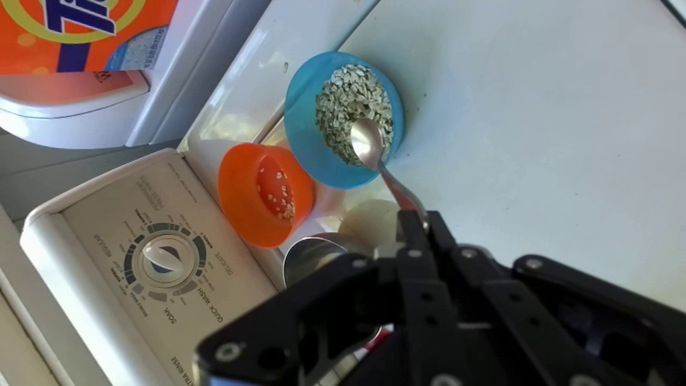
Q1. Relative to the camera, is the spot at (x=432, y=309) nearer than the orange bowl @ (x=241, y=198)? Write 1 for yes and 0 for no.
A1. 1

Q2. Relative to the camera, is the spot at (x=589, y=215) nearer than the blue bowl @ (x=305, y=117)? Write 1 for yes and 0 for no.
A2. 1

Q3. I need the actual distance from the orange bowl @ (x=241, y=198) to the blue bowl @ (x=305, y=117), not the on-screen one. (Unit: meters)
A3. 0.153 m.

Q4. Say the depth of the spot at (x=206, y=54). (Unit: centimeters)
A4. 52.9 cm.

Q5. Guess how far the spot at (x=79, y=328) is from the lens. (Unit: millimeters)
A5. 451 mm.

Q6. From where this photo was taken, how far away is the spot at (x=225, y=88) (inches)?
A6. 18.5 in.

